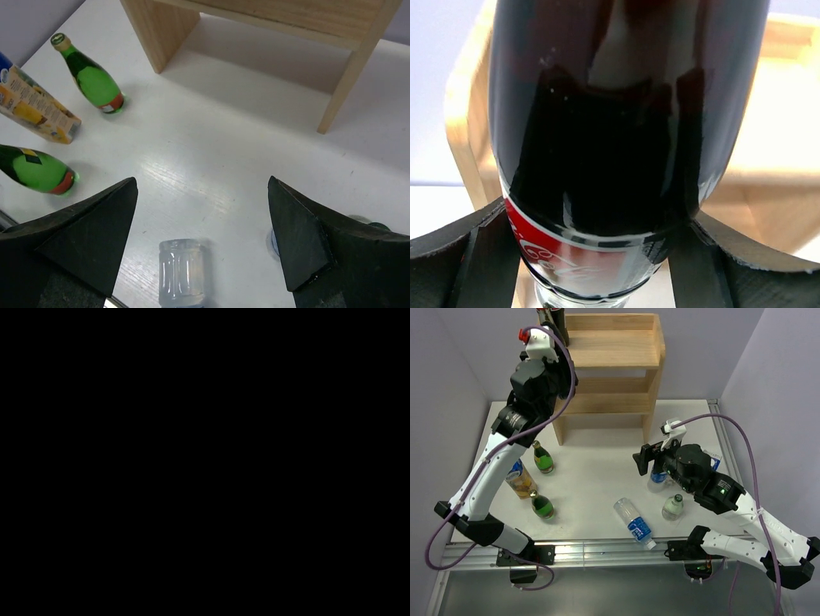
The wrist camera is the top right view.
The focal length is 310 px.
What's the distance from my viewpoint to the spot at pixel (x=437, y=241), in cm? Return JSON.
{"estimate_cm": 7.9}
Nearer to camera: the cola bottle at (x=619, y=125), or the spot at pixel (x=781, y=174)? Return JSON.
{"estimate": "cola bottle at (x=619, y=125)"}
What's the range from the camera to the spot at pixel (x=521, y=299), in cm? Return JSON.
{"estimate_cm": 50.9}
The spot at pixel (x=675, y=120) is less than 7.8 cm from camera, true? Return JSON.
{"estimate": true}
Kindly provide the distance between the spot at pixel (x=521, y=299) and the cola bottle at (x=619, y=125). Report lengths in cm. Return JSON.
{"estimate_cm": 54.6}
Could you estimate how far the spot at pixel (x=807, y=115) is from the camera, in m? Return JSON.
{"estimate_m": 0.336}
